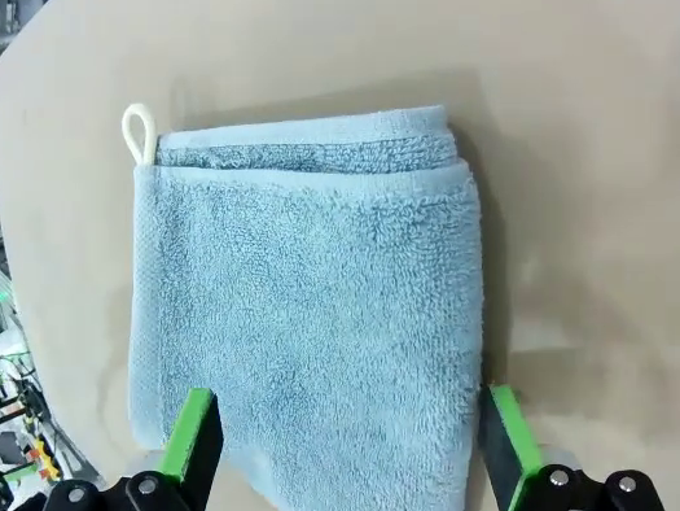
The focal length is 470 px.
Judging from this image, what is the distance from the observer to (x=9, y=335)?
143.2 cm

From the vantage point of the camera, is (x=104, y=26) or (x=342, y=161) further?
(x=104, y=26)

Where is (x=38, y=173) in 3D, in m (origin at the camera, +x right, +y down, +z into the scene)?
(-0.304, -0.086, 0.402)

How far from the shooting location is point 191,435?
0.116 metres

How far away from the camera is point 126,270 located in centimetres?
30.5

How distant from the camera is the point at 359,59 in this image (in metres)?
0.151

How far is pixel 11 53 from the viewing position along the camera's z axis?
41.8 cm

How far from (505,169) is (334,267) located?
61mm

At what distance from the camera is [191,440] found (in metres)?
0.114

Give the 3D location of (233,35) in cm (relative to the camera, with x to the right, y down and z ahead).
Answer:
(-4.6, -9.5, 18.5)

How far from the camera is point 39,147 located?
1.264 ft

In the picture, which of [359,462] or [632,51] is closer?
[632,51]

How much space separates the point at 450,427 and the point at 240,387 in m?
0.098

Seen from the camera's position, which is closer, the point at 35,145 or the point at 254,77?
the point at 254,77

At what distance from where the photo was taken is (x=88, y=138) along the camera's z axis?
0.986ft

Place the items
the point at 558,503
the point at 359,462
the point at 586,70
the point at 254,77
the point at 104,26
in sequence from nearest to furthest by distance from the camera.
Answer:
the point at 558,503 → the point at 586,70 → the point at 359,462 → the point at 254,77 → the point at 104,26

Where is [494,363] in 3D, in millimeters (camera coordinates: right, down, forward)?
(51, 35, 146)

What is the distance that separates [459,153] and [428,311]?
0.049 m

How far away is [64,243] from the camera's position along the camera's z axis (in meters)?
0.387

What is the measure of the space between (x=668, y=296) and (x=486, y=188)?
0.062 meters

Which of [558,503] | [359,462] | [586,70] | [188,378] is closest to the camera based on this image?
[558,503]

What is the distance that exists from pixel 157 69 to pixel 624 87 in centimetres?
22.0

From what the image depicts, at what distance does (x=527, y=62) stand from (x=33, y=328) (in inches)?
28.20
